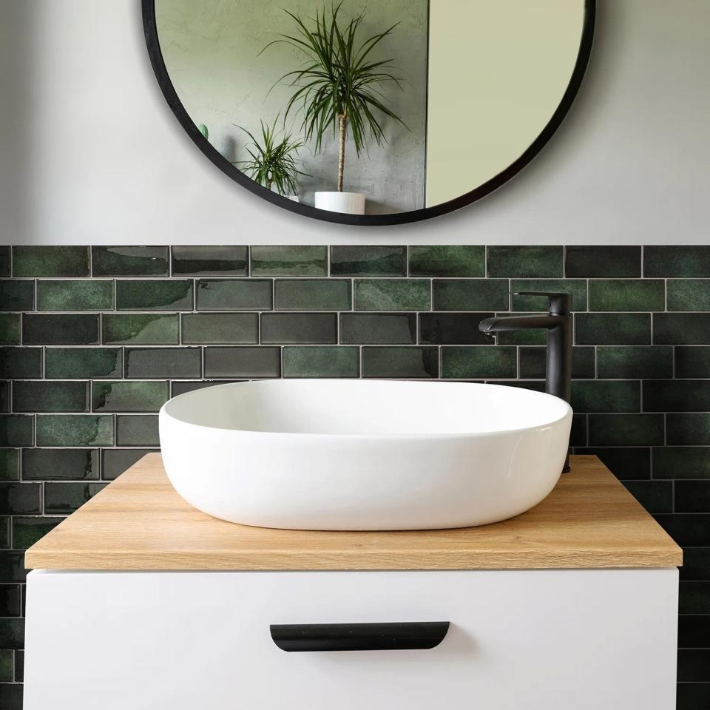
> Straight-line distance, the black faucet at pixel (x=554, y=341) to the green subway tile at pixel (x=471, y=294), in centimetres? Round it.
25 centimetres.
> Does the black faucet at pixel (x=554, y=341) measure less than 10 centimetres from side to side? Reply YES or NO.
NO.
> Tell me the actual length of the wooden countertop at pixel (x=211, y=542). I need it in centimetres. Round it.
84 centimetres.
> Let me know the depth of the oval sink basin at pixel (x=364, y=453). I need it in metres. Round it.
1.27 metres.
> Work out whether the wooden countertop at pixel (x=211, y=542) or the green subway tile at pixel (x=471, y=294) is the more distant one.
The green subway tile.
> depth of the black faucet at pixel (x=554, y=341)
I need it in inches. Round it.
65 inches.
